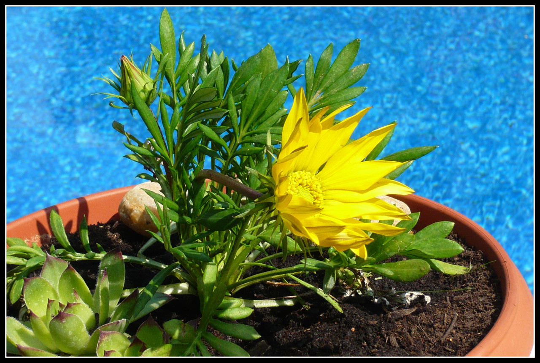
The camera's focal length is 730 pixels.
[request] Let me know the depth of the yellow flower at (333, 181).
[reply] 31.2cm.
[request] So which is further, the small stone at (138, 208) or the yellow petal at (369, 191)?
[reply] The small stone.
